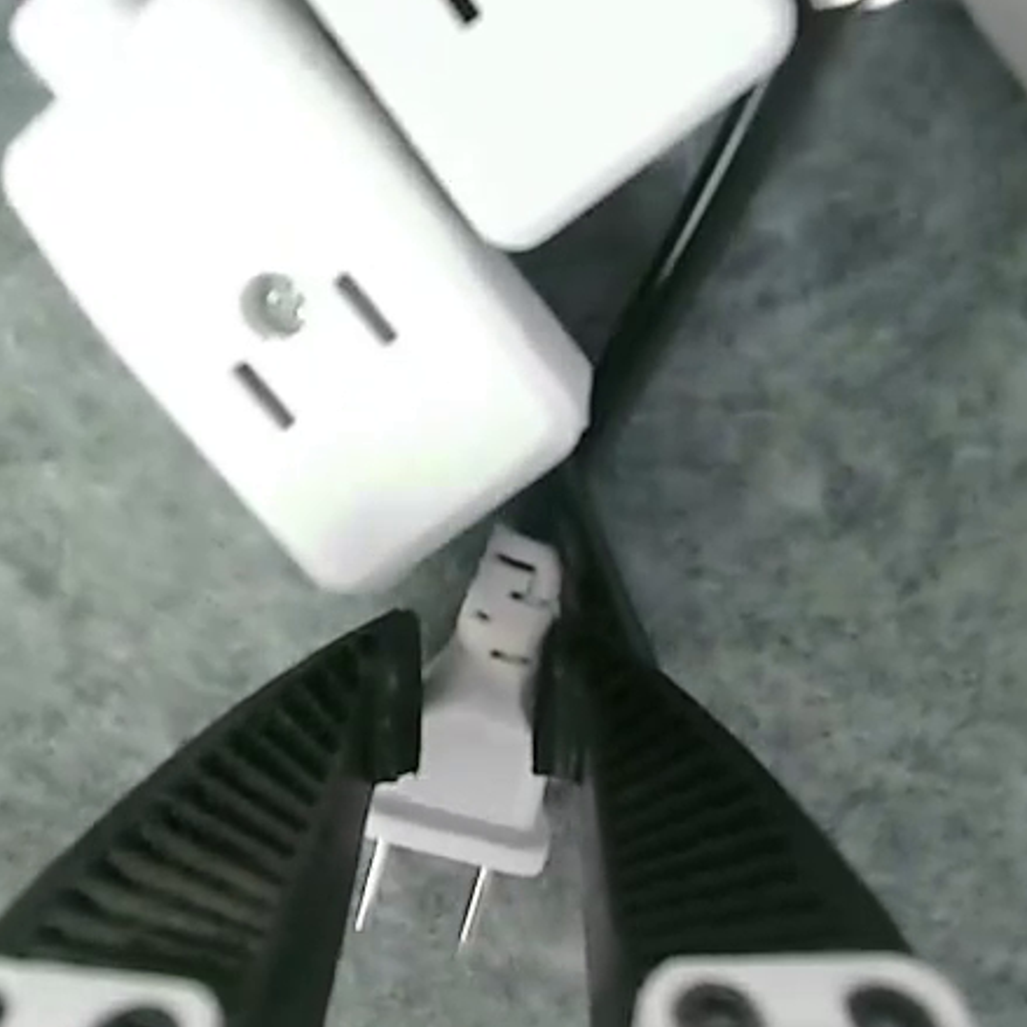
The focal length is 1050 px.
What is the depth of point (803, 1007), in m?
0.073
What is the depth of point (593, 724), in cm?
10.8
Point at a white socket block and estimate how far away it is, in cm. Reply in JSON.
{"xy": [541, 54], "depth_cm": 8.2}
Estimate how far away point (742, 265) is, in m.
0.111
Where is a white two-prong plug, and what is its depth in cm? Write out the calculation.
Location: (473, 798)
Endpoints: (453, 859), (506, 529)
Size in the image = √((506 − 453)² + (859 − 529)²) = 334 px
True size ≈ 3.8 cm
Distance from the camera = focal length × true size / size in the image = 1050 × 3.8 / 334 = 11.9 cm
